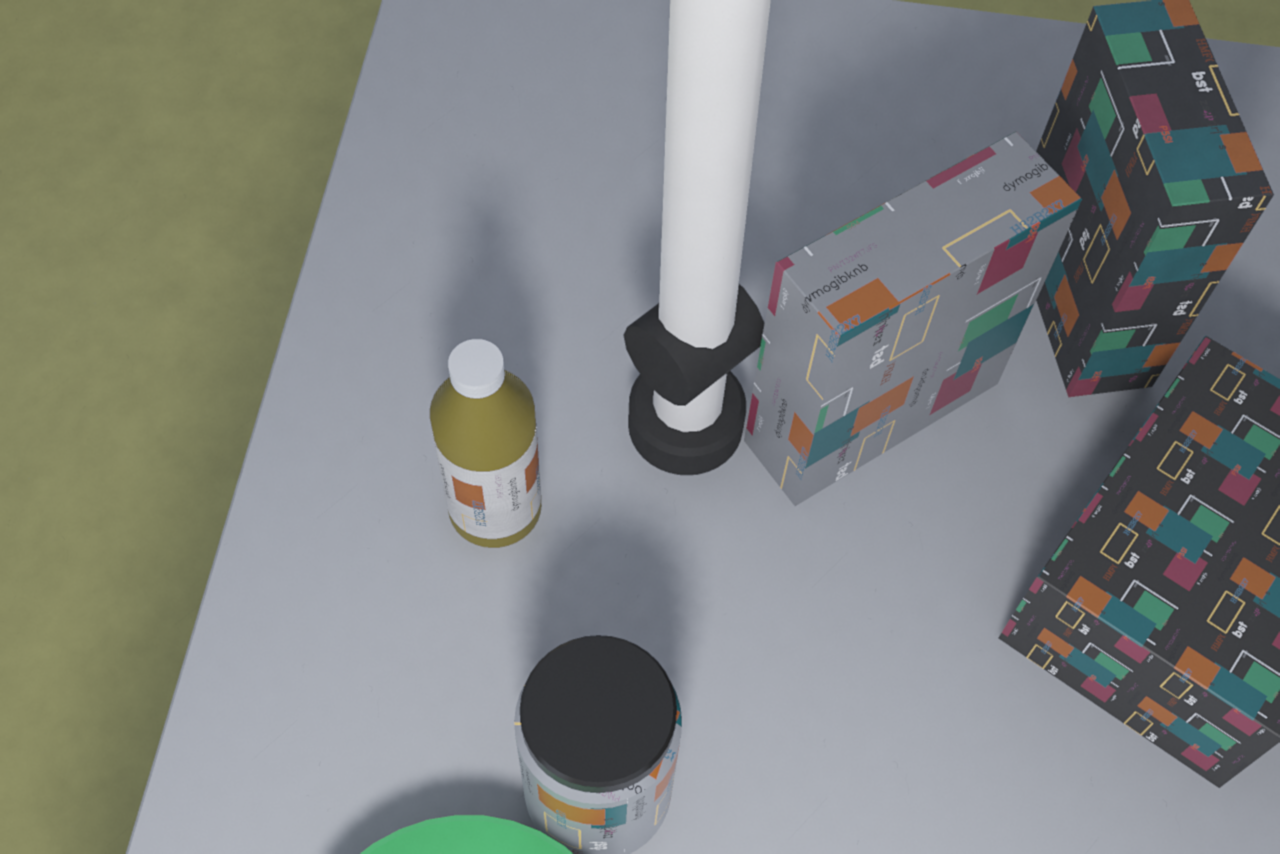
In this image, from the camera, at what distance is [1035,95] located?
1.174 meters

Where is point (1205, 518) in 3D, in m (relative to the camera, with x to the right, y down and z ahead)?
(0.331, 0.054, 0.893)

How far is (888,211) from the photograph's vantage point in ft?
2.812

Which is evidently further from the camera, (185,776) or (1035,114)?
(1035,114)

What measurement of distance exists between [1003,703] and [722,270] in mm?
329

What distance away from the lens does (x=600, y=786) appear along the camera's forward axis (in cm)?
75.6

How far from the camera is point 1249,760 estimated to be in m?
0.869

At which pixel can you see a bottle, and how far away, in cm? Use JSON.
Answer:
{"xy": [487, 447], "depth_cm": 86.7}

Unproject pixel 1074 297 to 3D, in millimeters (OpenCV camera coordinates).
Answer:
(288, -86, 1011)

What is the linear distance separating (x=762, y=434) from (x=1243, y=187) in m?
0.322

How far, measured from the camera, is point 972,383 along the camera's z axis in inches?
39.92

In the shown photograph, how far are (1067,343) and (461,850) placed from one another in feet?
1.703

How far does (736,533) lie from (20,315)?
118.5 centimetres

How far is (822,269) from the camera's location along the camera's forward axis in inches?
32.95

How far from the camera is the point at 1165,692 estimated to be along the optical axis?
87.4cm

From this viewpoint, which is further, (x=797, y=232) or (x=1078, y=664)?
(x=797, y=232)

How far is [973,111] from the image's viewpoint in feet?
3.821

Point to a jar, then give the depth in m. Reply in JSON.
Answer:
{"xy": [598, 744], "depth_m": 0.765}
